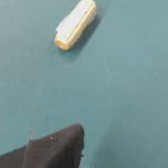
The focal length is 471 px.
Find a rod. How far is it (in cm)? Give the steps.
Position in the image: (77, 23)
Opposite edges: (57, 47), (93, 1)
Size in the image = sqrt((93 - 57)^2 + (47 - 1)^2) = 58 px
Physical size ≈ 2.5 cm
Depth = focal length * physical size / size in the image = 471 * 2.5 / 58 = 20.3 cm
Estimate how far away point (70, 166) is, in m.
0.145
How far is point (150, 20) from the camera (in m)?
0.204
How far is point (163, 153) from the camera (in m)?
0.185
